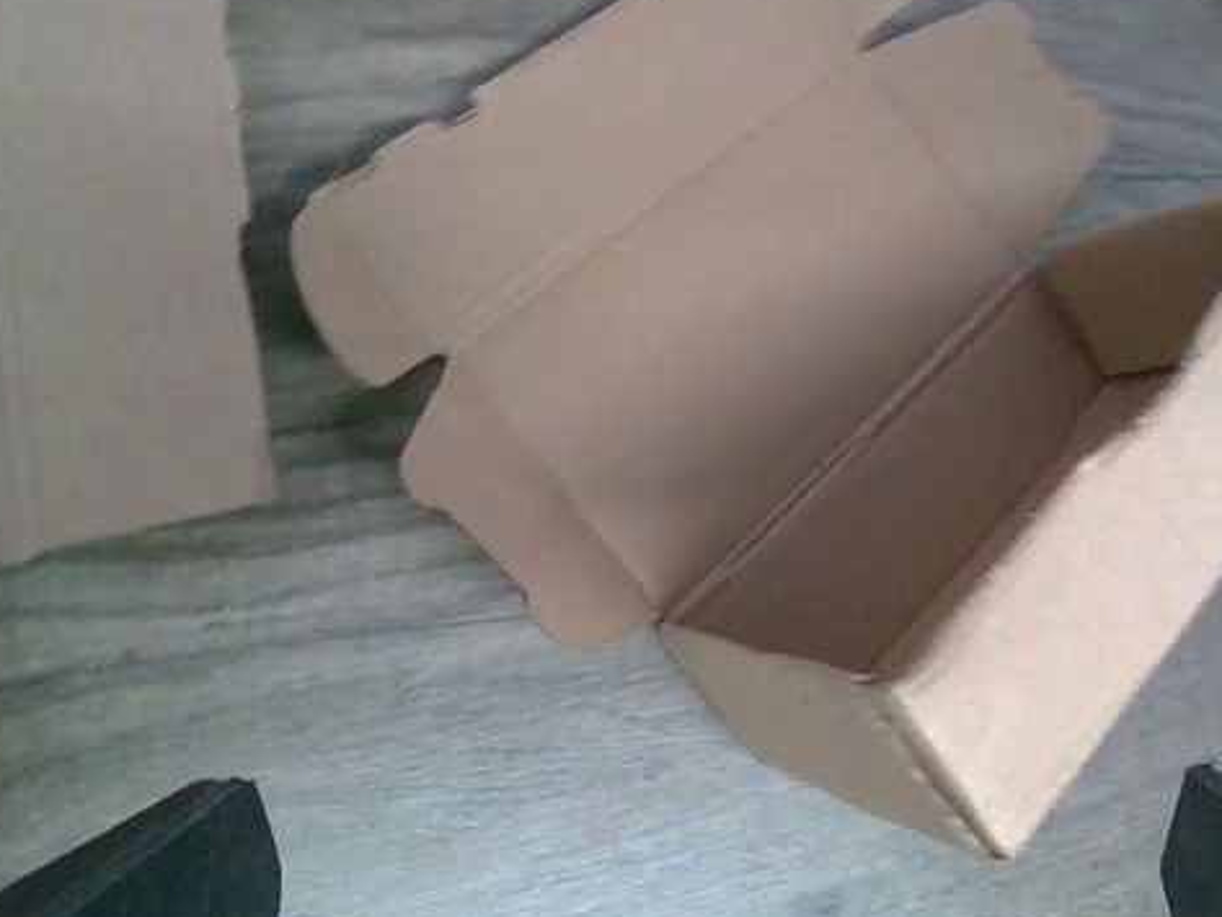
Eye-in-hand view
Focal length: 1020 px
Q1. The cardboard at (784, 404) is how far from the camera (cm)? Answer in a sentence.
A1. In this image, the depth of the cardboard at (784, 404) is roughly 29.8 centimeters.

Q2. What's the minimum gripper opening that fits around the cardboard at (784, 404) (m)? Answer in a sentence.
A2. The real width of the cardboard at (784, 404) is roughly 0.225 meters.

